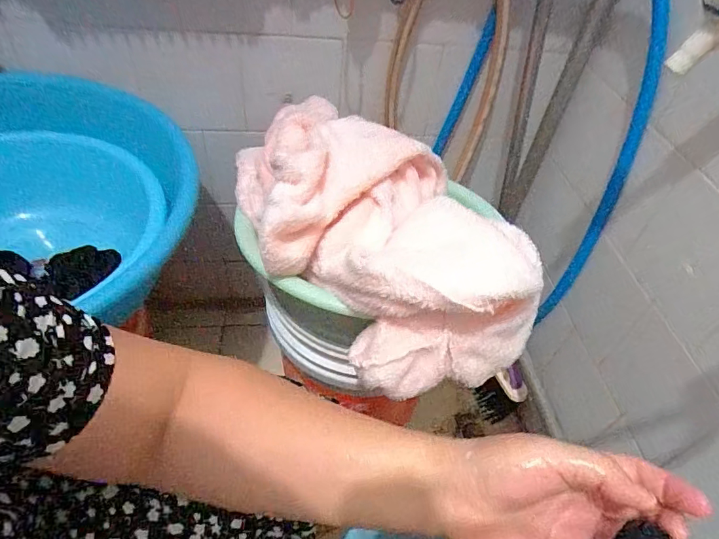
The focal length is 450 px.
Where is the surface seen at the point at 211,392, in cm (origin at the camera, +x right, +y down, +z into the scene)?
(-9.9, 8.3, 30.3)

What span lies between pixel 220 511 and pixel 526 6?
0.683m

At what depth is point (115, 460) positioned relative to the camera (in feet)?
0.925

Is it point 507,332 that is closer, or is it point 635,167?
point 507,332

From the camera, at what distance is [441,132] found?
77.5 centimetres

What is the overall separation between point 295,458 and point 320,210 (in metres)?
0.257

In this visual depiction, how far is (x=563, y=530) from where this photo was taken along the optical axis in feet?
0.887

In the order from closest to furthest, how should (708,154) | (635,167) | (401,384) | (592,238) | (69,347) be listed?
(69,347) < (401,384) < (708,154) < (635,167) < (592,238)

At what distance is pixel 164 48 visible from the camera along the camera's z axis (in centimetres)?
65.8

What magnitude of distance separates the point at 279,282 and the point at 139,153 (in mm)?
330

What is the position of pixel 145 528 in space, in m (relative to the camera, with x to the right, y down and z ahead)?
(-0.159, 0.193, 0.336)

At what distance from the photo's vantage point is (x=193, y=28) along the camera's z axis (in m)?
0.631

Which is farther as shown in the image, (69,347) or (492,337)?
(492,337)

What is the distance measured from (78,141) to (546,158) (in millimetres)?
717

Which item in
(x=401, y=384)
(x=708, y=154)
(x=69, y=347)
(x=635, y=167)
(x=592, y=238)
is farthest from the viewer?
(x=592, y=238)

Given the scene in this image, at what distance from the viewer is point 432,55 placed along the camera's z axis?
0.671 meters

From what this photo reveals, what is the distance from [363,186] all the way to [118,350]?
0.962 ft

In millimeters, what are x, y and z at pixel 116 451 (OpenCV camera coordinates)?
(-149, 111, 277)

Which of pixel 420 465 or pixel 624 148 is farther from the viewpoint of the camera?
pixel 624 148

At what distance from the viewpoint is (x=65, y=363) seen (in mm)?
251

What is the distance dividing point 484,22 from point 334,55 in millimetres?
217

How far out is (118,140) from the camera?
0.631 metres

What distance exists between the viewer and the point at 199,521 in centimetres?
34.0
